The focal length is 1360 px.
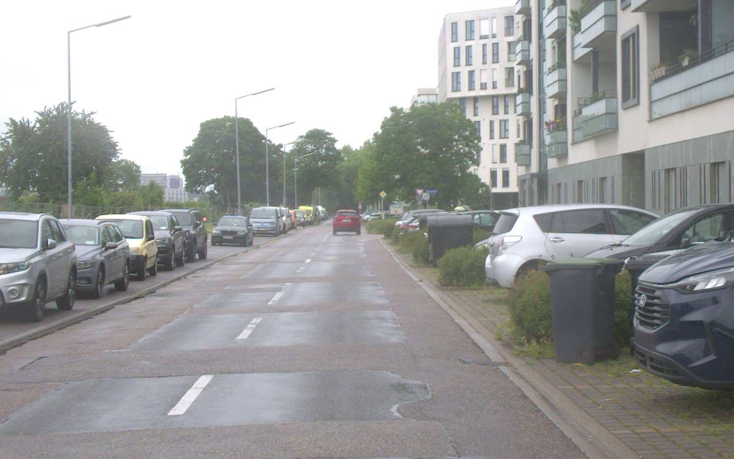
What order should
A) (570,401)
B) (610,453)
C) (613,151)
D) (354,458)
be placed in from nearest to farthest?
(354,458) → (610,453) → (570,401) → (613,151)

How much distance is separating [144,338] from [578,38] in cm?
4552

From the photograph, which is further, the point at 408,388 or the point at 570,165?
the point at 570,165

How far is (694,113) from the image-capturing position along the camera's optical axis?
3997 cm

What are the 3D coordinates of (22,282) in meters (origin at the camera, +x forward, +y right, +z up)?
(19.62, -4.97, -0.76)

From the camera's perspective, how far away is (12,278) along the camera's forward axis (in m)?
19.6

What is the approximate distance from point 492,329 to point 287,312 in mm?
4603

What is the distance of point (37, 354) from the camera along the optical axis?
1631cm

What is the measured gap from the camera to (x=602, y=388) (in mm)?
12324

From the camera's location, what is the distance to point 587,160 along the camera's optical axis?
194 ft

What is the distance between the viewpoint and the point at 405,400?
11020 mm

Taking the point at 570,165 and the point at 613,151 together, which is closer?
the point at 613,151

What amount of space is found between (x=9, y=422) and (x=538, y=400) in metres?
4.41

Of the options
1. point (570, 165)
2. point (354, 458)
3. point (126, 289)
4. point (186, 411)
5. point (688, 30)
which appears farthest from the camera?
point (570, 165)

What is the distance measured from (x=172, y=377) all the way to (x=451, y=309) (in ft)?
31.8

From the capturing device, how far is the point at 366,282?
30945 millimetres

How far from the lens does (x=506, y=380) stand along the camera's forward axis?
1304 centimetres

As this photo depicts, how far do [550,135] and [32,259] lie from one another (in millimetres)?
53545

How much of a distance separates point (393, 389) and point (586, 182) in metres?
48.4

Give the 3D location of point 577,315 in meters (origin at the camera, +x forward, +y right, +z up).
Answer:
(13.69, 2.11, -0.85)

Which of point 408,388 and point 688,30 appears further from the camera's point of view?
point 688,30

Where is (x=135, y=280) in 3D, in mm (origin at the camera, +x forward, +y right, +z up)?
(28456, -4839, -1058)

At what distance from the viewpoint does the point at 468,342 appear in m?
16.8
